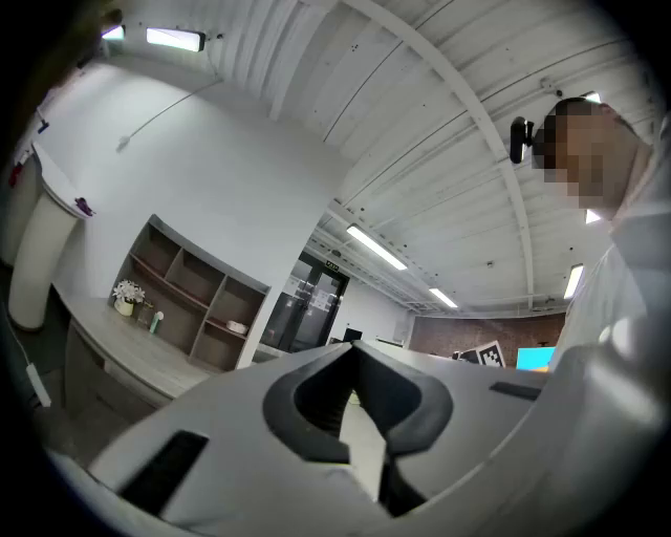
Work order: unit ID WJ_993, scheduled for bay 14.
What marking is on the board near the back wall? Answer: A black-and-white square pattern
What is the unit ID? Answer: The unit ID is WJ_993.
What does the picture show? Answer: A fisheye view from a gripper shows a white-walled room with built-in shelves, ceiling lights and a person with a blurred face on the right.
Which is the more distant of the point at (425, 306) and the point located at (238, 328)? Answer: point at (425, 306)
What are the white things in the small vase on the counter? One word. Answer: Flowers
